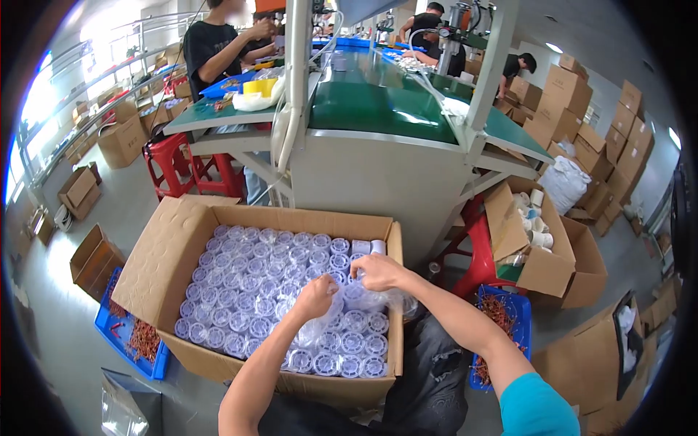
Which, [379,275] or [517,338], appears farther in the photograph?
[517,338]

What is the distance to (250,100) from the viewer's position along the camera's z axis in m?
0.41

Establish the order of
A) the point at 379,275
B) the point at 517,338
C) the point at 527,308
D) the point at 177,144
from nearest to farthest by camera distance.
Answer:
1. the point at 379,275
2. the point at 517,338
3. the point at 527,308
4. the point at 177,144

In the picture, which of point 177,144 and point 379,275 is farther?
point 177,144

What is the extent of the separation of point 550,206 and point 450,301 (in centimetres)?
58.4

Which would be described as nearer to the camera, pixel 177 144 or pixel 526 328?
pixel 526 328

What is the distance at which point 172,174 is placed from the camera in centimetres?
99.8

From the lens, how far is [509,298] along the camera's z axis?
58.2cm

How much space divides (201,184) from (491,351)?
152.1cm

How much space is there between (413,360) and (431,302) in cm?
14.4

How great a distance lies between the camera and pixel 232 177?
1126 mm

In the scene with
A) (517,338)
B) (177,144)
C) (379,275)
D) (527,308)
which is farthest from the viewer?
(177,144)

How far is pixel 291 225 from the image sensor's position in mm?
660

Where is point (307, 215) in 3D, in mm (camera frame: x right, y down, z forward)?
(-117, -18, 637)

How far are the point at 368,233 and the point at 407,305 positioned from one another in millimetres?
277

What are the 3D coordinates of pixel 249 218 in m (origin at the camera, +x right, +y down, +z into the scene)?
(-0.304, -0.010, 0.638)

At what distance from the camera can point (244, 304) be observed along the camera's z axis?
1.625 feet

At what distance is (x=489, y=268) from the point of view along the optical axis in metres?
0.59

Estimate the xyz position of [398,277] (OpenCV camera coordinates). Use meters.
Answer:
(0.096, 0.107, 0.413)

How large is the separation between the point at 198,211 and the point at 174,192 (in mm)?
764

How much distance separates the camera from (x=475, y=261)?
645 millimetres

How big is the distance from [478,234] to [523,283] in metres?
0.30

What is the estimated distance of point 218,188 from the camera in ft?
3.74
